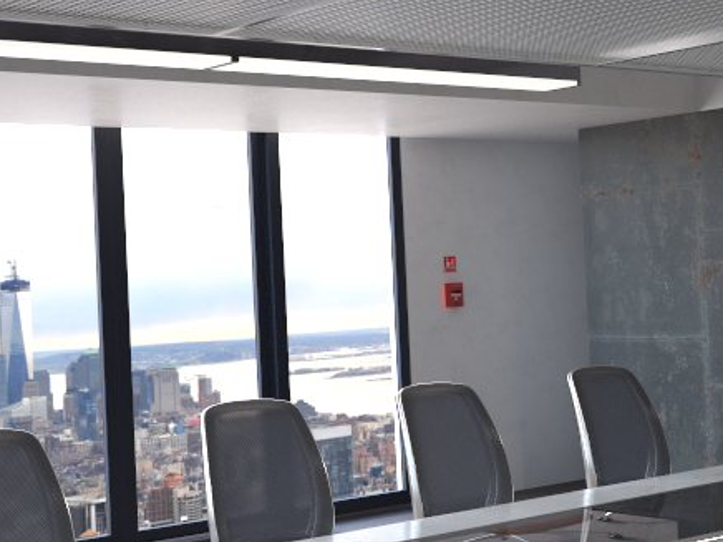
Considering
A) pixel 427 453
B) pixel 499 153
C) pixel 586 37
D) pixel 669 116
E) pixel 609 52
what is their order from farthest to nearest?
pixel 499 153, pixel 669 116, pixel 427 453, pixel 609 52, pixel 586 37

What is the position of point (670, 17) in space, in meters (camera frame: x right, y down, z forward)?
(0.92, -0.76, 4.41)

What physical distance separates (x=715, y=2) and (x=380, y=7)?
971mm

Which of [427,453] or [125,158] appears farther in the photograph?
[125,158]

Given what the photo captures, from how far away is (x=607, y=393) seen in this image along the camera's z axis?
20.4ft

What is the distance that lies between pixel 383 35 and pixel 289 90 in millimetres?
2891

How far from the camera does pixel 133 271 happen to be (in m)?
8.88

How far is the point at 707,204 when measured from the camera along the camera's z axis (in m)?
9.28

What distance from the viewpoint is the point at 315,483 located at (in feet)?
17.1

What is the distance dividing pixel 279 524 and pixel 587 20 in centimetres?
201

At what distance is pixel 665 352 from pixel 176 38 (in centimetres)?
501

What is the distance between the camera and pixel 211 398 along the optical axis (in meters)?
9.21

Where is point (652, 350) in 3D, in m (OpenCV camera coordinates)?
(1.88, 0.51, 9.64)

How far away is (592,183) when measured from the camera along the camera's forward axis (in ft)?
32.7

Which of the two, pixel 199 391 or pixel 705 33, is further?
pixel 199 391

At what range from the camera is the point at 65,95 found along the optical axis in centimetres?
708

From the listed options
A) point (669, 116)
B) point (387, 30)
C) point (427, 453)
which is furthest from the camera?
point (669, 116)

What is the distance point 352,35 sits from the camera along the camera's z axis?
4.44 meters

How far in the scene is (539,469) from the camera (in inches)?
431

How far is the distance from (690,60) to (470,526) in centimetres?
187

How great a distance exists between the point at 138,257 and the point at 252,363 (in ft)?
3.54

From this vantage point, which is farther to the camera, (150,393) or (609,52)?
(150,393)

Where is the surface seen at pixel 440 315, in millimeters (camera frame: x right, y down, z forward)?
(549, 313, 10364)
